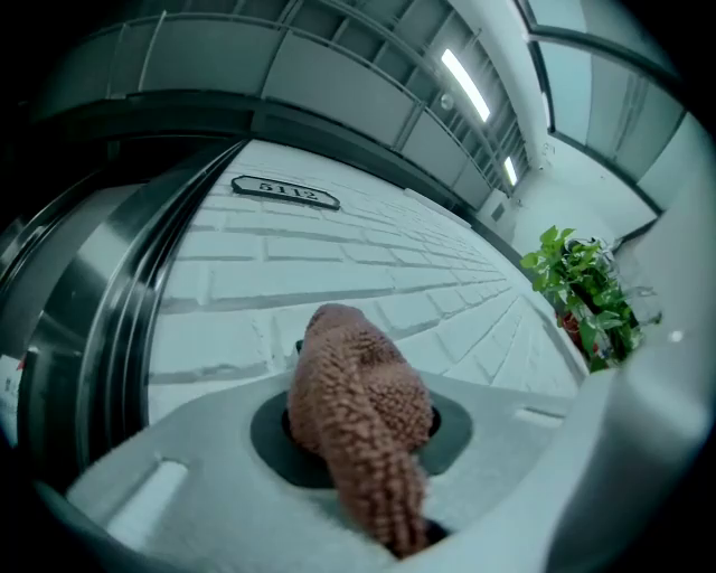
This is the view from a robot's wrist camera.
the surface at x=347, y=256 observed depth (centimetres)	27
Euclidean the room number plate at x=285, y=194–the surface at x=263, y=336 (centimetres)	33
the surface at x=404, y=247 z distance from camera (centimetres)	40
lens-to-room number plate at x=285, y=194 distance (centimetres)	33
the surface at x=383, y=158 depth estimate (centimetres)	173
